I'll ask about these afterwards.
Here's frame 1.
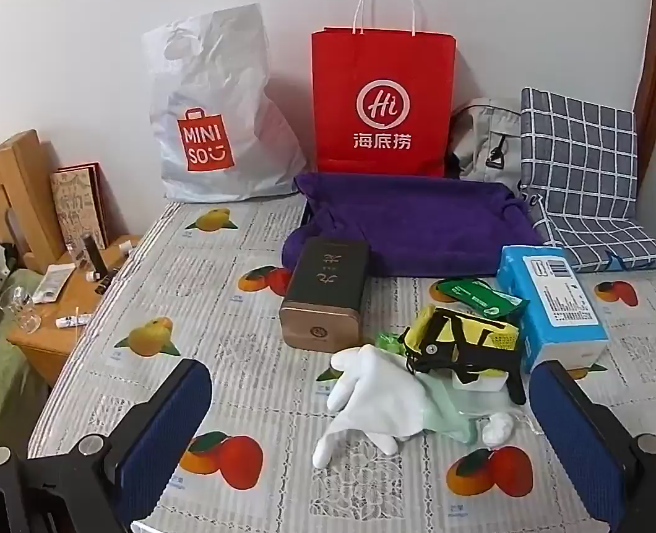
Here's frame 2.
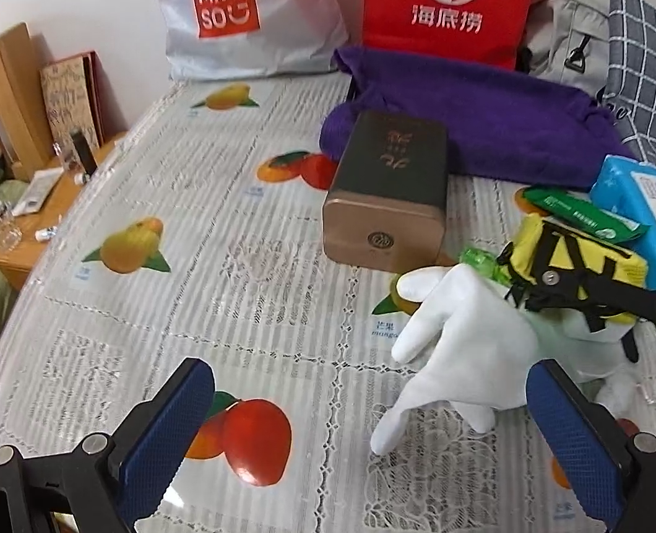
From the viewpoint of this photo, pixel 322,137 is 345 millimeters away.
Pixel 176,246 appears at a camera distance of 298 millimeters.
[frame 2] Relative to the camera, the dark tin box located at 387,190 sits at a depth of 241 millimeters.
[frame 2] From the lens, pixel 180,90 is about 467 millimeters away.
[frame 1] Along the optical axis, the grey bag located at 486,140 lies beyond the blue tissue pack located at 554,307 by 250 millimeters.
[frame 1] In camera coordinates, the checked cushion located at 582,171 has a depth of 533 millimeters.
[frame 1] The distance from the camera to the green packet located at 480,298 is 412 millimeters.
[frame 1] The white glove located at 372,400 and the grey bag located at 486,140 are 507 millimeters apart.
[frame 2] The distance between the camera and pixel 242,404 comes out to 220 millimeters.
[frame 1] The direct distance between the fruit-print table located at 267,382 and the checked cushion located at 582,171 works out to 594 millimeters.
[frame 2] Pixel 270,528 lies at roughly 175 millimeters from the camera.
